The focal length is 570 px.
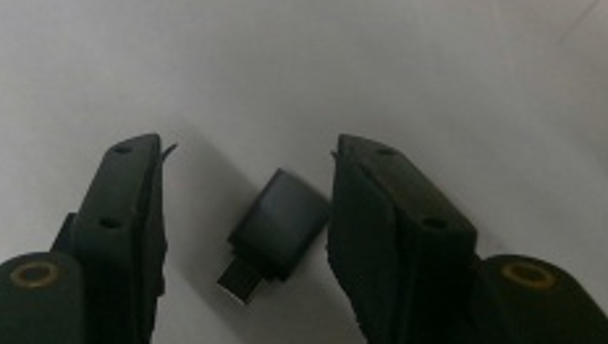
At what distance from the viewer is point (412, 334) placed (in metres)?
0.08

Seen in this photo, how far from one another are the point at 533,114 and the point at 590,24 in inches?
0.95

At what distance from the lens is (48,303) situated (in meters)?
0.06

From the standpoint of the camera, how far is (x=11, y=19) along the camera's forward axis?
12.3 centimetres

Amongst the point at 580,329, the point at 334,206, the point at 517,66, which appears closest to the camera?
the point at 580,329

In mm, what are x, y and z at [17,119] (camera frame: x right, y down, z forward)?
(-64, -12, 119)

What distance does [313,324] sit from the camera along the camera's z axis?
11.9cm

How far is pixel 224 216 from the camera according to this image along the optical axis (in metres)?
0.12

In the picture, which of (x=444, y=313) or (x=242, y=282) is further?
(x=242, y=282)

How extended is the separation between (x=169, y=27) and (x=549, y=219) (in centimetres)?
9.1

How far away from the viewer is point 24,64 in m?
0.12

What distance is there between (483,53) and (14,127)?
0.10 metres

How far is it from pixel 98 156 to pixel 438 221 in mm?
75

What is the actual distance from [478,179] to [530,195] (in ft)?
0.04

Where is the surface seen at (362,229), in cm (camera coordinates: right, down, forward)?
(0.9, 0.9, 9.1)

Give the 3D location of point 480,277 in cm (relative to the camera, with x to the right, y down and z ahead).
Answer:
(2.2, 1.3, 7.6)

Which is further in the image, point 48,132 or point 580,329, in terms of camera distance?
point 48,132

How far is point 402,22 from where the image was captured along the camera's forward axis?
0.13 m

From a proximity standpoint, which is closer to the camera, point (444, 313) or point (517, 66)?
point (444, 313)

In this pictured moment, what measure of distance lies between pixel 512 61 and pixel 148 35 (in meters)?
0.08

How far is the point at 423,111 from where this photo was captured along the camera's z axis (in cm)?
12.9

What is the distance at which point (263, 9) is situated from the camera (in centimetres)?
12.9

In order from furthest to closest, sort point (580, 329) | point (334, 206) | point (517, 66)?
1. point (517, 66)
2. point (334, 206)
3. point (580, 329)
